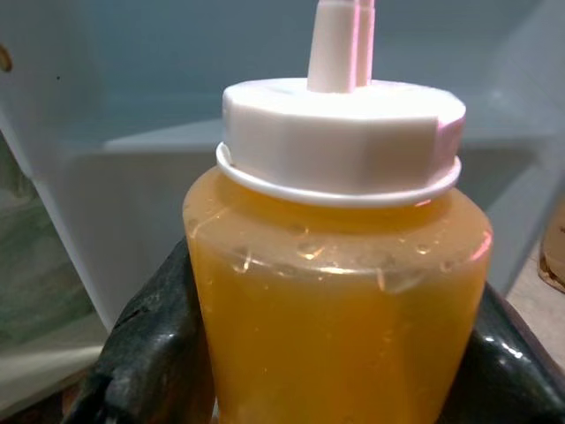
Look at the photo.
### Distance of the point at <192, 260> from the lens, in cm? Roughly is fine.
Roughly 6 centimetres

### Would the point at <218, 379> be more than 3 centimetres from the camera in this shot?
Yes

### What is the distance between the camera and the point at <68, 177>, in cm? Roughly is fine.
Roughly 22 centimetres

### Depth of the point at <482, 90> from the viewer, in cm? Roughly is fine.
Roughly 24 centimetres

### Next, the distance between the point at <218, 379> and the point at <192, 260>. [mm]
Roughly 23 millimetres

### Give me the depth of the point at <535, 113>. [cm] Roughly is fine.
Roughly 22 centimetres

